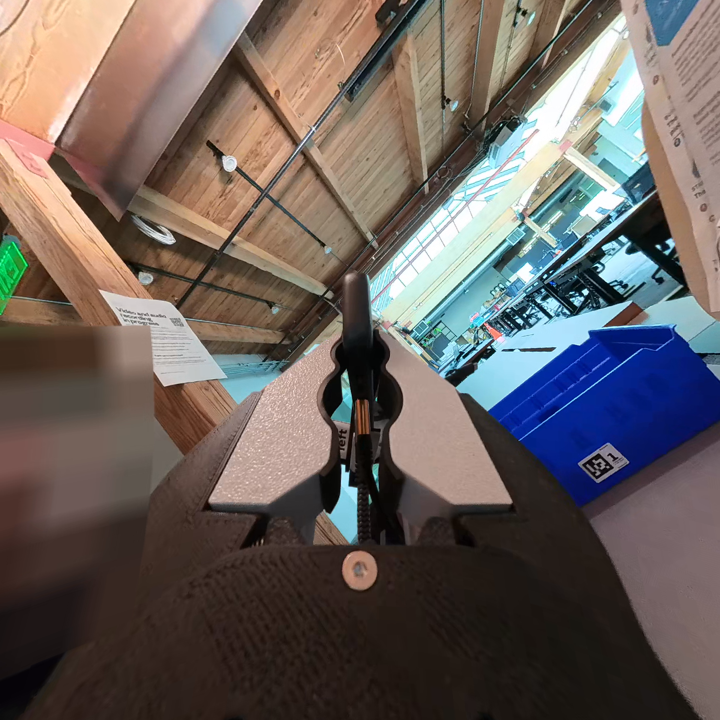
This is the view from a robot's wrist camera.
Prompt: Which is at less depth: point <276, 205> or point <303, 60>?
Response: point <303, 60>

Prompt: Point <225, 356> and point <438, 417>: which of them is farther from the lens?
Response: point <225, 356>

Prompt: What depth would a depth sensor at the camera report for point <467, 83> (feet)? Leave out the unit.
Response: 13.7

Prompt: Please tell me the depth of point <564, 99> as seen from the camera. Measure in feet. Leave out the unit.
Response: 16.4

Prompt: For this image, determine the depth of point <567, 32>. Measure in feet. Leave out the unit.
Response: 14.8

Prompt: Point <567, 32> from point <438, 417>, distance (feet)? Leave out the unit.
Response: 24.0

Prompt: In the actual world, point <276, 205> is how far from point <564, 99> (feet)? Leave out the unit.
Response: 17.3

